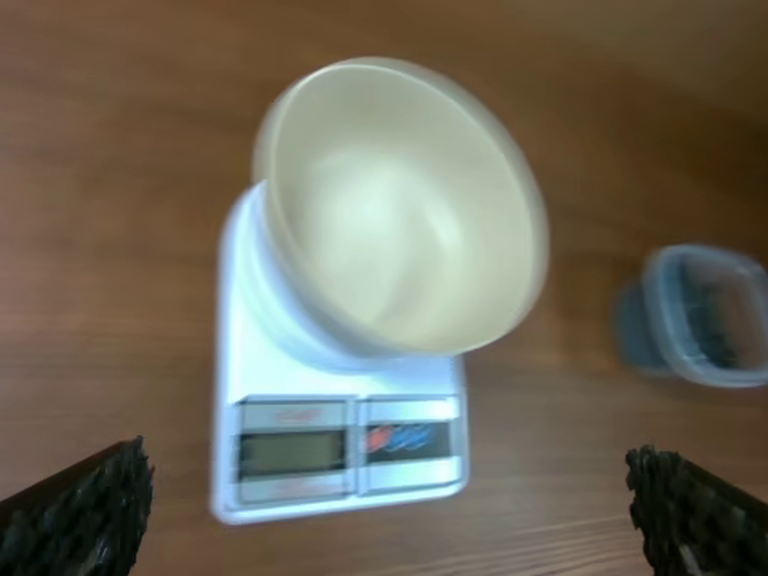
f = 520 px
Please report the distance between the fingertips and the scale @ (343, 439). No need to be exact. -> 21 cm.
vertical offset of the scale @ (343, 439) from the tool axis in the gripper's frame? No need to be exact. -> Down 14 cm.
